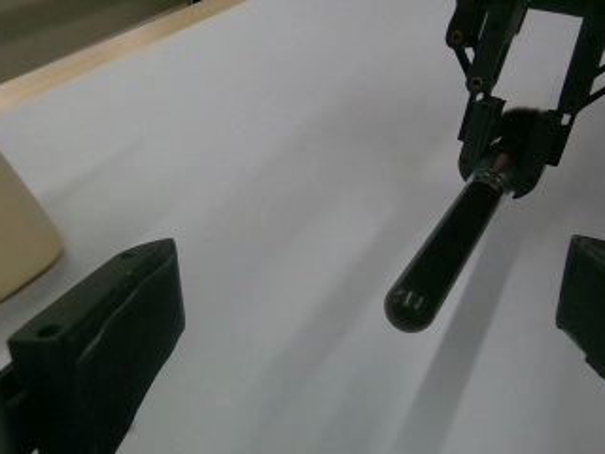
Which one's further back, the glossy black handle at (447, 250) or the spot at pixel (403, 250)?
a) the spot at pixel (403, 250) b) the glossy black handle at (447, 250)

a

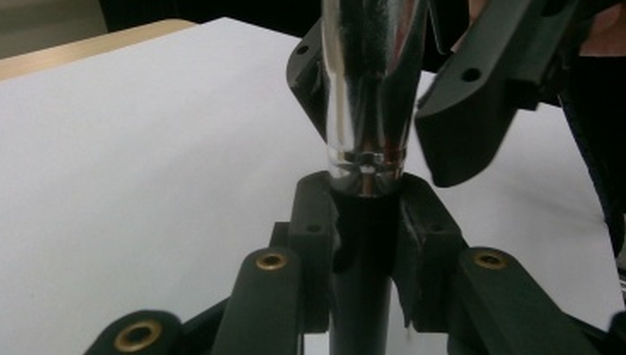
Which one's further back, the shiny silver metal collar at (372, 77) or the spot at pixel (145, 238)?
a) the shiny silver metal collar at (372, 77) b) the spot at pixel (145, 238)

b

